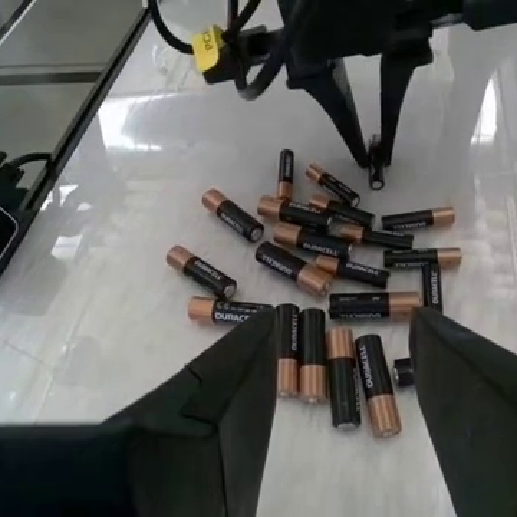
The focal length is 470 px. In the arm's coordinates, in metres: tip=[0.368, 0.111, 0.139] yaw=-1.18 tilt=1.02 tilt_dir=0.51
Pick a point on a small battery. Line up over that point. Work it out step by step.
Small battery: at (339, 339)
Spot straight below the gripper: (373, 467)
Offset right in the image ≈ -0.011 m
Offset up in the image ≈ 0.059 m
Image right, in the arm's axes = (cos(yaw), sin(yaw)) = (cos(-1.18), sin(-1.18)) = (0.381, -0.925)
Image up, in the arm's axes = (-sin(yaw), cos(yaw)) = (0.925, 0.381)
Move = offset right × image right + offset up × image up = -0.011 × (0.381, -0.925) + 0.059 × (0.925, 0.381) = (0.050, 0.033) m
Goal = tip + move = (0.368, 0.111) + (0.050, 0.033) = (0.418, 0.144) m
Distance to move = √(0.050² + 0.033²) = 0.060 m
Lined up before the move (within 0.02 m)? 0.060 ≥ 0.02, so no
